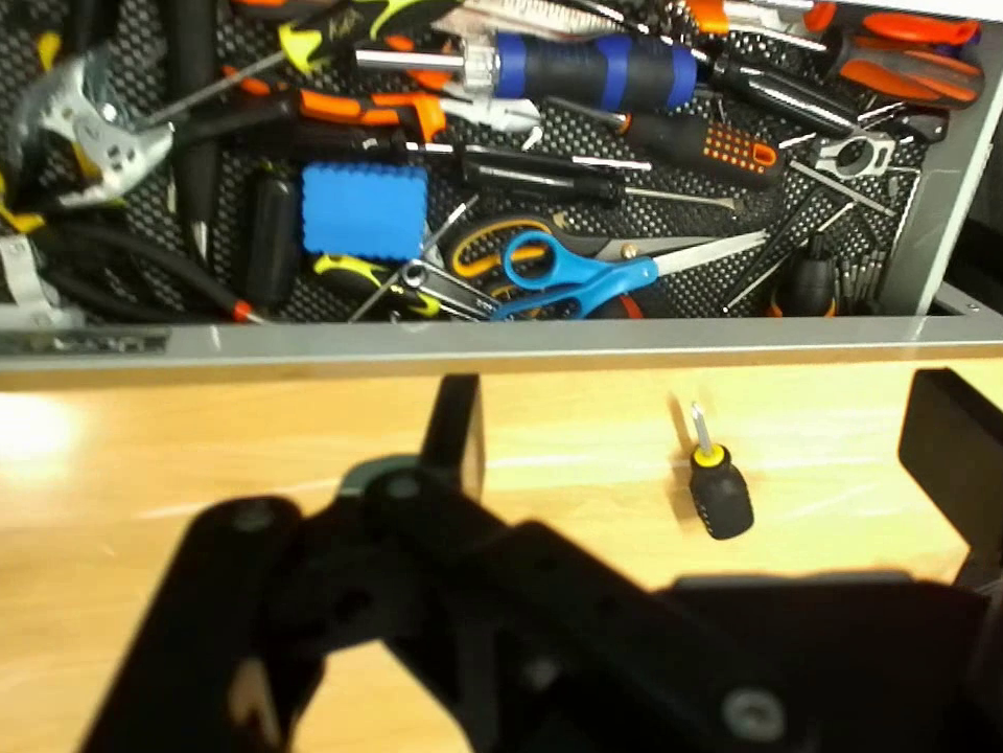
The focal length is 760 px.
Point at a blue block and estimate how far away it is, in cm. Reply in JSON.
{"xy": [365, 212], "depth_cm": 44.1}
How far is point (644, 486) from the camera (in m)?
0.497
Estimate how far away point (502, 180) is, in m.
0.453
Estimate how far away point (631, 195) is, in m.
0.517
